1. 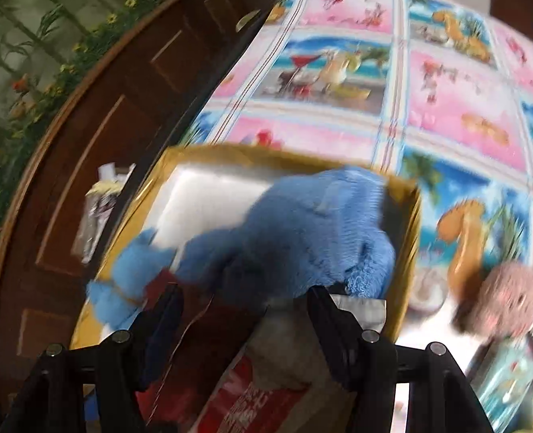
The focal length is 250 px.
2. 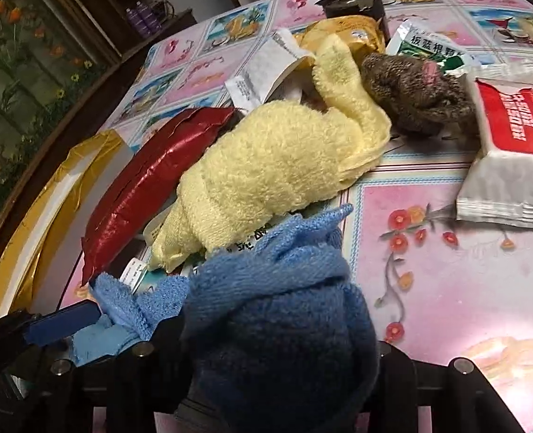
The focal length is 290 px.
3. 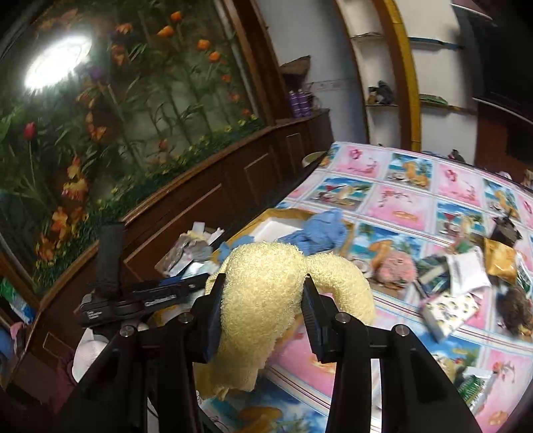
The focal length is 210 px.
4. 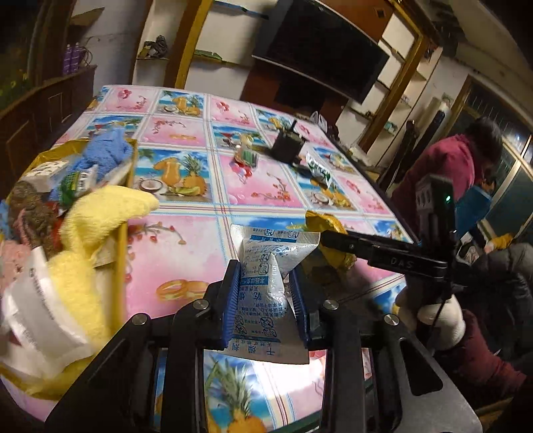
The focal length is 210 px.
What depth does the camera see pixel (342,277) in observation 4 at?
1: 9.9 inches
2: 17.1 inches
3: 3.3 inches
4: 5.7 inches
1
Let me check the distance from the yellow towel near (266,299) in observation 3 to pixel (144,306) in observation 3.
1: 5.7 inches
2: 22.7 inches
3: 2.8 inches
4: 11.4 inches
1
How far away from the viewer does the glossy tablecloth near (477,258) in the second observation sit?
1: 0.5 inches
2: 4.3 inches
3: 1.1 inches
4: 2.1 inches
2
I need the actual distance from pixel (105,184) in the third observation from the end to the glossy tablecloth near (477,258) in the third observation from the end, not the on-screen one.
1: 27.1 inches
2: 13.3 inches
2
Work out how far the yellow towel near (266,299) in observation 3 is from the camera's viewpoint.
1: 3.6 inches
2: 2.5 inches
1
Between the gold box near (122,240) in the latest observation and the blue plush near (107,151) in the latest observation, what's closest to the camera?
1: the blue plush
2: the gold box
2
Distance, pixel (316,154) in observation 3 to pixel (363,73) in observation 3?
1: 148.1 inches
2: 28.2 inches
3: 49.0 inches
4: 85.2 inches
2
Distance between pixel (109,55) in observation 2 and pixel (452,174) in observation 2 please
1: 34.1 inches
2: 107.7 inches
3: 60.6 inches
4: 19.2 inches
3
